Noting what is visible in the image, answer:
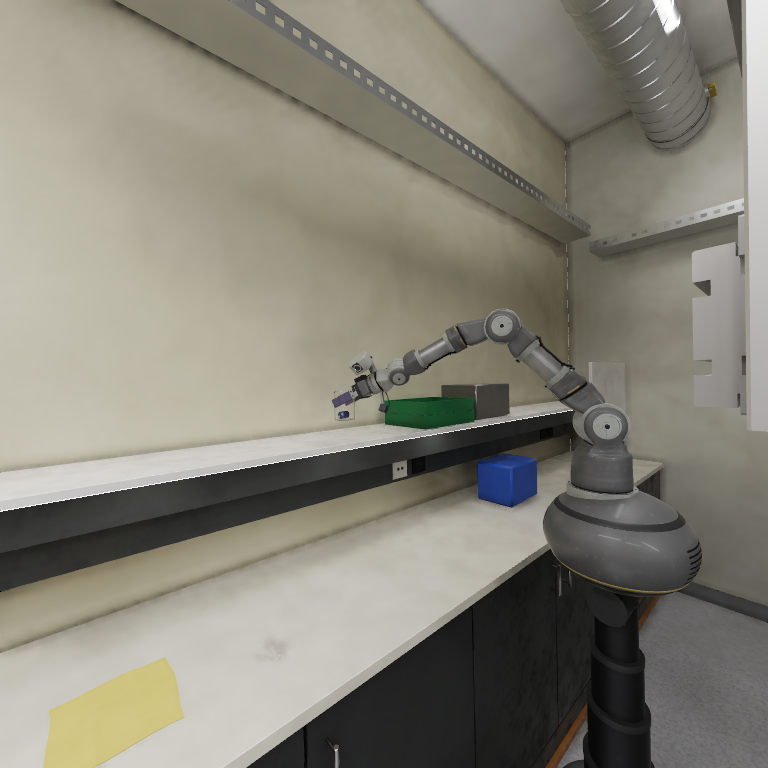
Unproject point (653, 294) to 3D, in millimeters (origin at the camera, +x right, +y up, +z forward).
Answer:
(1948, 647, 2548)

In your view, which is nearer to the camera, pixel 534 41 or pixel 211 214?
pixel 211 214

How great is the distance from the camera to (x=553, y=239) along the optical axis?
282.9cm

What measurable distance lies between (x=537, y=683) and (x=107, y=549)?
1528 millimetres

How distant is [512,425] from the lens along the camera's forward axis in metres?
2.024

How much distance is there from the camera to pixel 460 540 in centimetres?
138.6

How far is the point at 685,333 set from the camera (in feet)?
7.933

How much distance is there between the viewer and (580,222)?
2631 millimetres

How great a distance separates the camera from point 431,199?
188.6 centimetres

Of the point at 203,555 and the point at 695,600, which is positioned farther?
the point at 695,600

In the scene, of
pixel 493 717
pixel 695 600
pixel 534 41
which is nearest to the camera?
pixel 493 717

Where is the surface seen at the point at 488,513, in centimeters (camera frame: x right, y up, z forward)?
(49.1, -60.8, 165.4)

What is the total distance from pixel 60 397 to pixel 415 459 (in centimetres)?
124.9

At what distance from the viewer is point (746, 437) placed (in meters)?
2.207

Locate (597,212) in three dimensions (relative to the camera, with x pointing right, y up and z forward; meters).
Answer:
(1.702, 1.367, 2.809)

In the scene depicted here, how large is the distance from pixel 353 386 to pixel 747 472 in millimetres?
2666

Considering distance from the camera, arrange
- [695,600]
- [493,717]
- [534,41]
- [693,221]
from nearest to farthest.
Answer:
[493,717] → [534,41] → [693,221] → [695,600]

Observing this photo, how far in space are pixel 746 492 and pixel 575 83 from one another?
2.881m

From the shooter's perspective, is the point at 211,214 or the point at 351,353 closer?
the point at 211,214

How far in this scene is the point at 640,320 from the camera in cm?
261.1

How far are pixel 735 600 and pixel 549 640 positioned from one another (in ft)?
6.079

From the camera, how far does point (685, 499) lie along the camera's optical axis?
8.006ft

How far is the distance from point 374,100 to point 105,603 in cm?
191.7
